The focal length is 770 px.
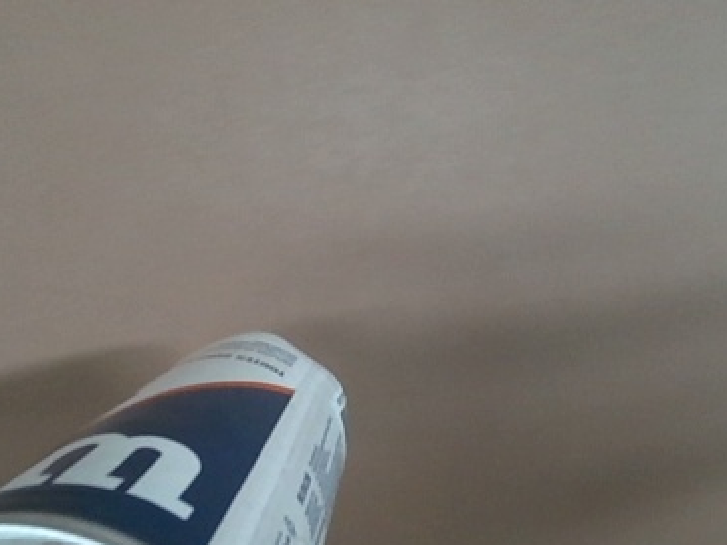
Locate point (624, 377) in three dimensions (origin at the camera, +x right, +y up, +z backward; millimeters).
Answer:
(168, -68, -494)

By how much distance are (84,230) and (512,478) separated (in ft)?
0.941

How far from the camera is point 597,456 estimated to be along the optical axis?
1.606 feet

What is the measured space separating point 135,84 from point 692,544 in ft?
1.524

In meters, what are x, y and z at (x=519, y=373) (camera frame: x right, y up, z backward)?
(0.094, -0.061, -0.464)

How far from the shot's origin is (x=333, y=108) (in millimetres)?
411

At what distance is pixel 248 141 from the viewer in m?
0.395

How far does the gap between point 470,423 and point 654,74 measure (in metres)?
0.240

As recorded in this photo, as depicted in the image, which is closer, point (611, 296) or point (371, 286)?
point (371, 286)

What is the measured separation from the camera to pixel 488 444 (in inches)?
18.05

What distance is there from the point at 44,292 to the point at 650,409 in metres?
0.378

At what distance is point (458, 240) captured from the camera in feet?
1.455

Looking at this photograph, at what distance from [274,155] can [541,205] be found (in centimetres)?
16.4

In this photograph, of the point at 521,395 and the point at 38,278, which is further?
the point at 521,395

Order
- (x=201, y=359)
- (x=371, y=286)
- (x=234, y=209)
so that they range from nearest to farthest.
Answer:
(x=201, y=359)
(x=234, y=209)
(x=371, y=286)

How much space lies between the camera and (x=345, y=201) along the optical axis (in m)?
0.416

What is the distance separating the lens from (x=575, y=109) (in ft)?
1.536

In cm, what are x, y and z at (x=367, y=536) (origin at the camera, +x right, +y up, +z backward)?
(0.2, -15.2, -43.1)

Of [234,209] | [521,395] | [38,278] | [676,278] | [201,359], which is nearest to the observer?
[201,359]

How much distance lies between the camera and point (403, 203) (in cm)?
42.9

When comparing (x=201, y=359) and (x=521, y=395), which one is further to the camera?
(x=521, y=395)

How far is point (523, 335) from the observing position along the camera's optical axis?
1.520 ft

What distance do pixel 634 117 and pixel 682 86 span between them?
0.041m
